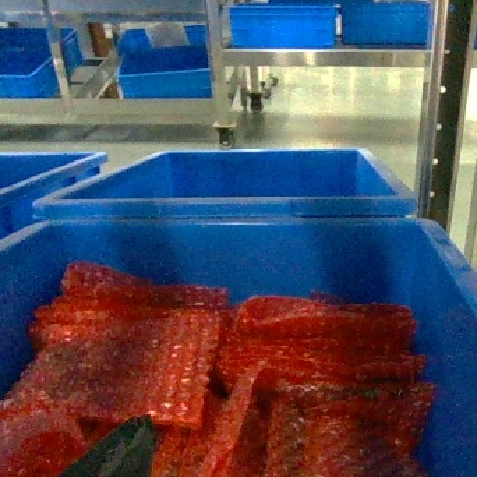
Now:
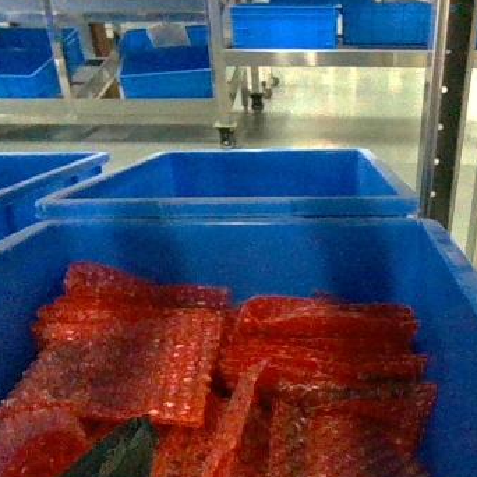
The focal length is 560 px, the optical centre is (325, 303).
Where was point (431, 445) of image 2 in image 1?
[430, 446]
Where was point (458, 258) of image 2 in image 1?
[456, 258]
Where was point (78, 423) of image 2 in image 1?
[76, 424]
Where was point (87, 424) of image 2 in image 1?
[84, 425]
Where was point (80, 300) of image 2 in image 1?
[78, 301]
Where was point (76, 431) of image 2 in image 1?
[73, 433]
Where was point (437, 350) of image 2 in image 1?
[435, 351]
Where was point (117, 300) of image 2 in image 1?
[115, 301]
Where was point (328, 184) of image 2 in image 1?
[327, 184]
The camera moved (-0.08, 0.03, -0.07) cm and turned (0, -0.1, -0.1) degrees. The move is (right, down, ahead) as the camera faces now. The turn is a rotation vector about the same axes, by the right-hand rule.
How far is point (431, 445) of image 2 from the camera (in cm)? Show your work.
Same point in image 1: (430, 446)
Lens distortion: small
With the camera's turn undone = (430, 446) rotated by (0, 0.1, 0.1) degrees = (431, 446)
Parallax in y = 446 - 445 = 1 px, too small to triangulate
Estimated depth ≈ 38.9 cm
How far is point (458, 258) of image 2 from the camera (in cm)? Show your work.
Same point in image 1: (456, 258)
Lens distortion: small
With the camera's turn undone = (456, 258) rotated by (0, 0.1, 0.1) degrees = (457, 258)
Parallax in x = 457 - 458 = -1 px, too small to triangulate
Estimated depth ≈ 38.9 cm
